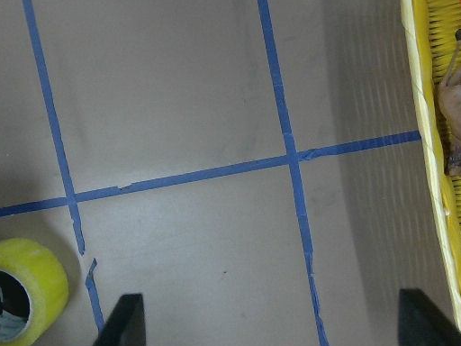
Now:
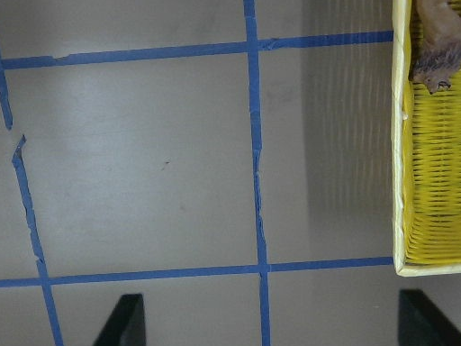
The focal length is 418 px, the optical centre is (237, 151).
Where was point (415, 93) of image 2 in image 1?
[454, 184]
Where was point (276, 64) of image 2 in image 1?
[317, 171]
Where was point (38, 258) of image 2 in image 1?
out of view
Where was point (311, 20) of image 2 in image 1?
[344, 129]
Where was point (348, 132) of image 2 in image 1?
[394, 227]
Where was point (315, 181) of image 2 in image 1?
[370, 278]
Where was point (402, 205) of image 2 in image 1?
[460, 299]
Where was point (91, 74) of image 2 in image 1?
[151, 198]
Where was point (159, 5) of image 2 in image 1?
[207, 133]
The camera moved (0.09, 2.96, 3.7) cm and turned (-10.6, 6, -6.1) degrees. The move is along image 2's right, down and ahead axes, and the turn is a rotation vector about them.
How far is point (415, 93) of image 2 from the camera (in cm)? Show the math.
Match in image 1: (454, 184)
Lens distortion: small
With the camera's turn undone = (454, 184) rotated by (10.6, -6, 6.1) degrees = (400, 126)
Disparity in y = 126 − 93 = 33 px
Pixels from centre = 126 − 151 = -25 px
Depth = (focal length × move down − pixels from centre × move ahead) / disparity = (418 × 2.96 − (-25) × 3.7) / 33 = (1237.28 − (-92.5)) / 33 = 1329.78 / 33 = 40.3 cm
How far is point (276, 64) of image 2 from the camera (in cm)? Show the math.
Match in image 1: (317, 171)
Lens distortion: small
With the camera's turn undone = (317, 171) rotated by (10.6, -6, 6.1) degrees = (274, 100)
Disparity in y = 100 − 64 = 36 px
Pixels from centre = 100 − 151 = -51 px
Depth = (focal length × move down − pixels from centre × move ahead) / disparity = (418 × 2.96 − (-51) × 3.7) / 36 = (1237.28 − (-188.7)) / 36 = 1425.98 / 36 = 39.6 cm
